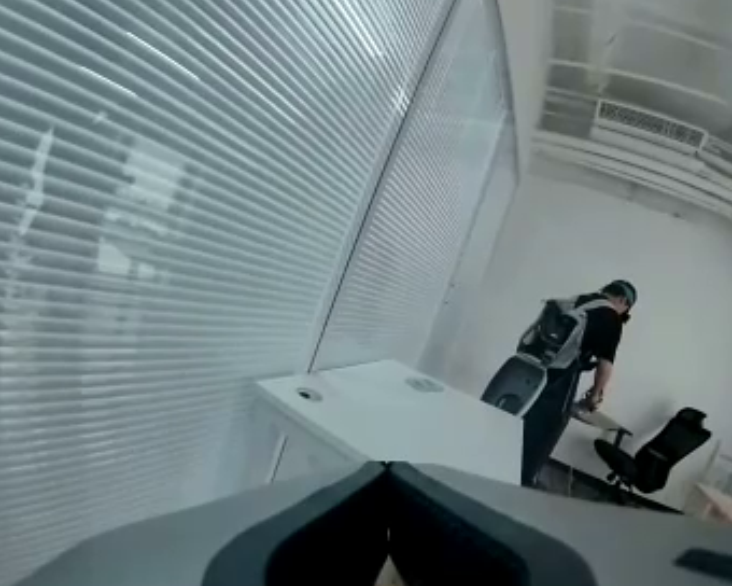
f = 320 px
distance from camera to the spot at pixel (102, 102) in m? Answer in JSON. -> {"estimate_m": 0.32}
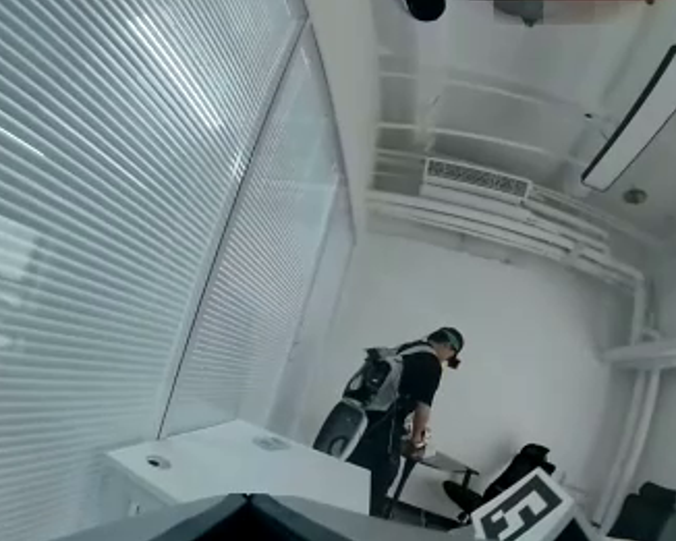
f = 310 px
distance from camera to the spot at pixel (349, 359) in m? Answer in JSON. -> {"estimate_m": 3.04}
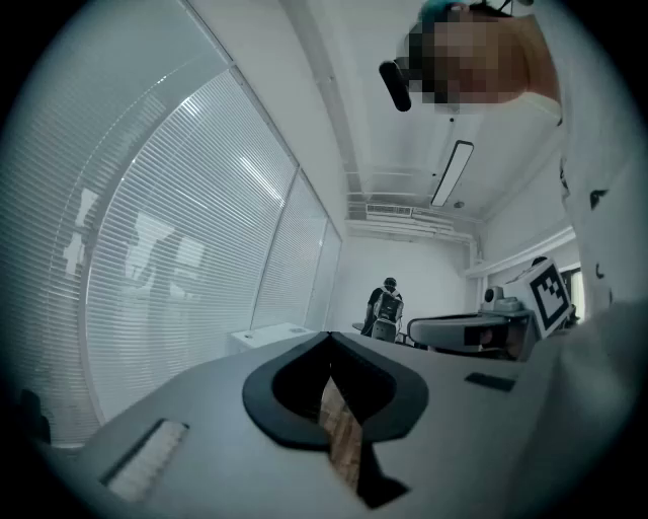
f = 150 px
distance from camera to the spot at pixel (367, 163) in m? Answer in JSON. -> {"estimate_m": 2.36}
